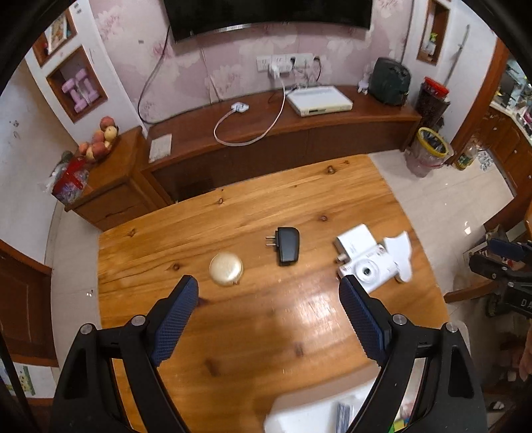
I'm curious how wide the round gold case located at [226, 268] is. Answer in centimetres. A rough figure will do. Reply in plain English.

A gripper closing on the round gold case located at [226, 268] needs an opening of about 5 centimetres.

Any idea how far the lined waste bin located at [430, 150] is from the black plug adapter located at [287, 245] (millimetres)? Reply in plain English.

The Euclidean distance from the lined waste bin located at [430, 150] to the black plug adapter located at [287, 245] measures 1195 millimetres.

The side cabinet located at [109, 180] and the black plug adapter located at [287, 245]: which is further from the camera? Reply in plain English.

Looking at the side cabinet located at [109, 180] and the black plug adapter located at [287, 245], the one further back is the side cabinet.

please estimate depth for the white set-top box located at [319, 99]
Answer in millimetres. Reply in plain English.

The white set-top box located at [319, 99] appears at a camera distance of 879 millimetres.

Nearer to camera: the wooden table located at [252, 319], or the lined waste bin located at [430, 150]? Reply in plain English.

Comparing how far the wooden table located at [252, 319] and the lined waste bin located at [430, 150] are from the camera, the nearer is the wooden table.

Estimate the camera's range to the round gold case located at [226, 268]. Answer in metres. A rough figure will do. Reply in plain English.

Measured from the camera, the round gold case located at [226, 268] is 0.29 metres away.

